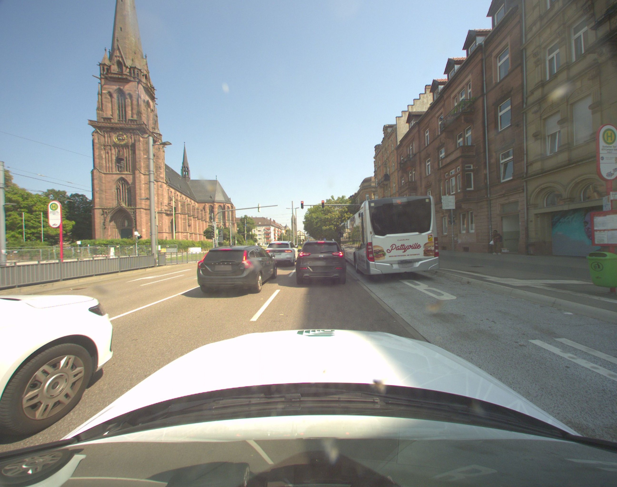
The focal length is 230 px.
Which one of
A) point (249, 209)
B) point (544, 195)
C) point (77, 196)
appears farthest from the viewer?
point (77, 196)

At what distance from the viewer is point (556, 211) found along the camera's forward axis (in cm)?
1359

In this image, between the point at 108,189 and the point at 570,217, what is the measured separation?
80.6 metres

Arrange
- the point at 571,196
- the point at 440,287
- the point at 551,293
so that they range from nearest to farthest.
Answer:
the point at 551,293 → the point at 440,287 → the point at 571,196

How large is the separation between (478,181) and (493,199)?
6.62 ft

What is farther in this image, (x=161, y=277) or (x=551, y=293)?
(x=161, y=277)

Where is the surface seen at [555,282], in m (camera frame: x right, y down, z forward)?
(6.64, 1.08, 6.32)

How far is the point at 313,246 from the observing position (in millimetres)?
8037

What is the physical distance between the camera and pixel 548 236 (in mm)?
13880

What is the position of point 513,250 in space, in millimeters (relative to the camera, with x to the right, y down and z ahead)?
(14580, 593, 16751)

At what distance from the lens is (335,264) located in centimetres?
795

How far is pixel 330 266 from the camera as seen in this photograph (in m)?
7.98

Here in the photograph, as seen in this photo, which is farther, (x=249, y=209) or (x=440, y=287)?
(x=249, y=209)

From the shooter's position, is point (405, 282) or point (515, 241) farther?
point (515, 241)

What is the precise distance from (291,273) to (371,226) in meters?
5.10

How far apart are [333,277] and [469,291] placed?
391 cm

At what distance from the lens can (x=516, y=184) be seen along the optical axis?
15.3m

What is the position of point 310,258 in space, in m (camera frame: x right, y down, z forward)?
(-0.08, 0.57, 7.95)

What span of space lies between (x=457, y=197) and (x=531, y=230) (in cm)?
612

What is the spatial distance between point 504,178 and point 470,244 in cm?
549

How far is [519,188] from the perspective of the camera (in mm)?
15027

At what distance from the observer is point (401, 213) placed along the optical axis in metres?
8.10

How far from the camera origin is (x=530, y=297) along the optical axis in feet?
16.8
